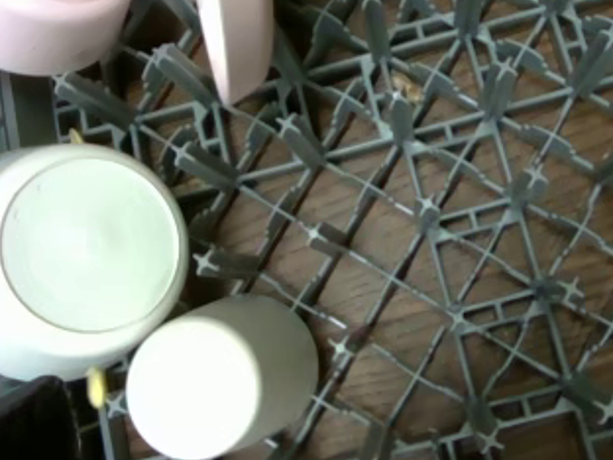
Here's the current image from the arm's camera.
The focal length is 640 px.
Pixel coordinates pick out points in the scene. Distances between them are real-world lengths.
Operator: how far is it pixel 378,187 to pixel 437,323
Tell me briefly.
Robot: ~0.085 m
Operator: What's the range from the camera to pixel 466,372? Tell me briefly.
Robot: Close to 0.352 m.
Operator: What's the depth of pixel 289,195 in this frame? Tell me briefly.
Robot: It's 0.370 m away.
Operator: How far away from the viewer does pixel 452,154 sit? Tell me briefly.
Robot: I'd estimate 0.359 m.
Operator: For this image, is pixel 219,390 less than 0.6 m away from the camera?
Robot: Yes.
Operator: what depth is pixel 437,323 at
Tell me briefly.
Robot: The depth is 0.361 m.
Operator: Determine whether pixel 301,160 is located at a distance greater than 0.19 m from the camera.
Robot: Yes.
